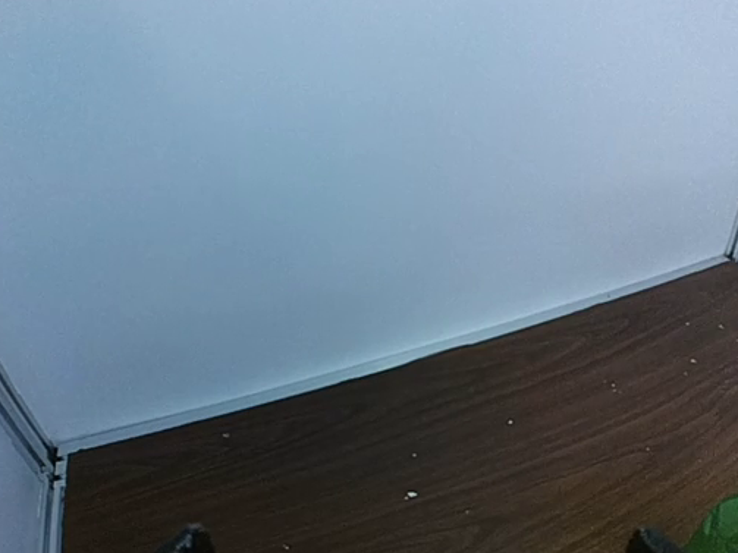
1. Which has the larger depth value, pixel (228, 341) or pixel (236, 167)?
pixel (228, 341)
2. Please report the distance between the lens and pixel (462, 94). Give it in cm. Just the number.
48.2
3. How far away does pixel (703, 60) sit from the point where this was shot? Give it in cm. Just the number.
55.7
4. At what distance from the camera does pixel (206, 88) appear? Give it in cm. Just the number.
40.3
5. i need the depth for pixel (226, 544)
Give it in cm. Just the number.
39.3
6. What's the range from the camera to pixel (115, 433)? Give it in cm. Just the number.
51.3
